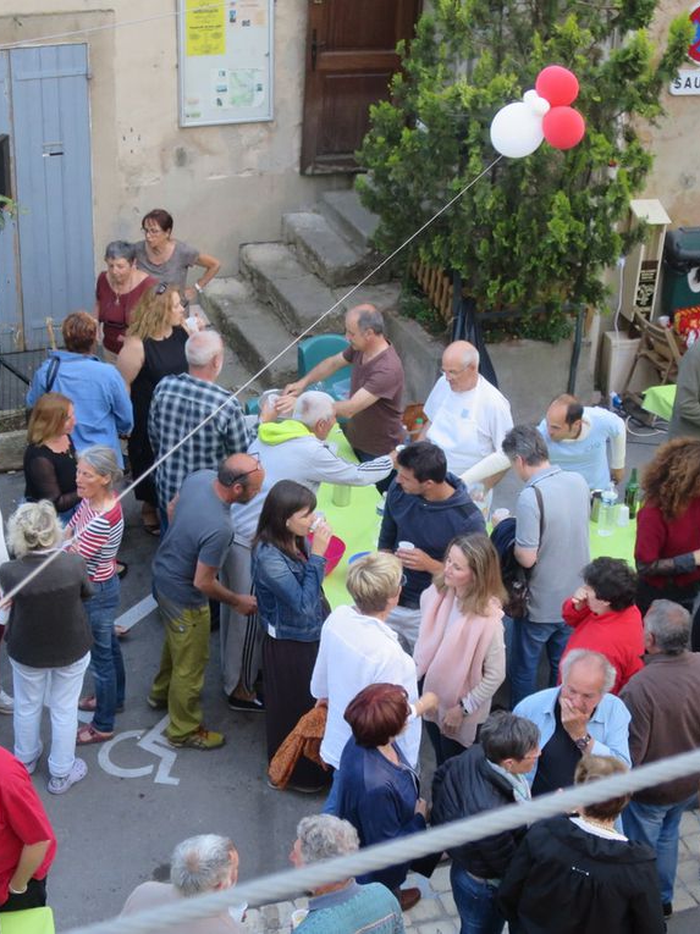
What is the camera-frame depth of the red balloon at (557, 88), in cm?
845.3
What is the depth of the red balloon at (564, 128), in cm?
836.7
